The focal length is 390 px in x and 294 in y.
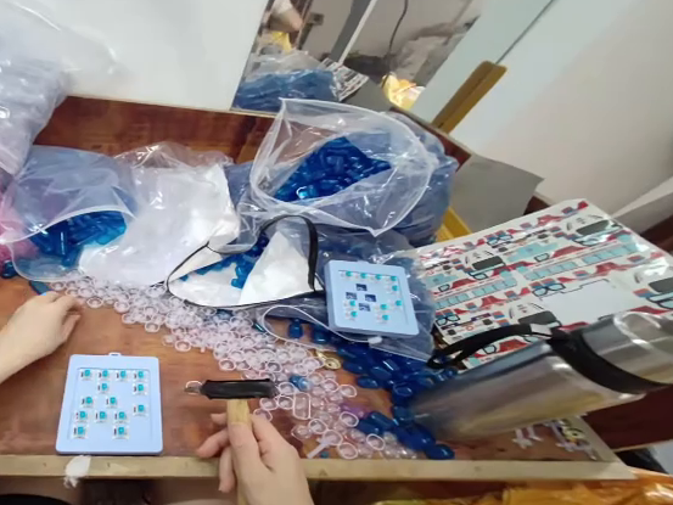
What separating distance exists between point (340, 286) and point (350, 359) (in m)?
0.124

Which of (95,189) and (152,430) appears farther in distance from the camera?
(95,189)

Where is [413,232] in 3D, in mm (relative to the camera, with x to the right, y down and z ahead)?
(99, -34, 677)

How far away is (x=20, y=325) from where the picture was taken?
0.930ft

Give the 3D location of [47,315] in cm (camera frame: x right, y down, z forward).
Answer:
(-27.0, 7.7, 31.0)

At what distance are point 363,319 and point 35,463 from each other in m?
0.419

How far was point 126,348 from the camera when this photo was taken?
1.285 feet

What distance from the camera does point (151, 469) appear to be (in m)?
0.289

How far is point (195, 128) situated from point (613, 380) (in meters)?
0.687

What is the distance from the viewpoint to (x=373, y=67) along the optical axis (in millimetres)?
5420

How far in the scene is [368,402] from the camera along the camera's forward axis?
1.604 feet

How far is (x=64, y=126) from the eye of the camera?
0.609 metres

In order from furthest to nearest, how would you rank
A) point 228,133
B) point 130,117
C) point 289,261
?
point 228,133 → point 130,117 → point 289,261

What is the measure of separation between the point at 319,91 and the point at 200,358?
2.620 ft

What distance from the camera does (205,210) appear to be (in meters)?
0.605

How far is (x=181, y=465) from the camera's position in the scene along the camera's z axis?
306 millimetres

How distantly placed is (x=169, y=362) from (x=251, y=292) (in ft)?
0.571

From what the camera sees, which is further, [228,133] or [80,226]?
[228,133]

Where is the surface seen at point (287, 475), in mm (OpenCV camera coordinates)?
(-28, 235, 299)

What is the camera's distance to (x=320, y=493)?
2.023 ft

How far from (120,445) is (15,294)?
0.933 ft

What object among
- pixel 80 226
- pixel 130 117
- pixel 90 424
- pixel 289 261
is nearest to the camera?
pixel 90 424

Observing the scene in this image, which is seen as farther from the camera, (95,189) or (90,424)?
(95,189)
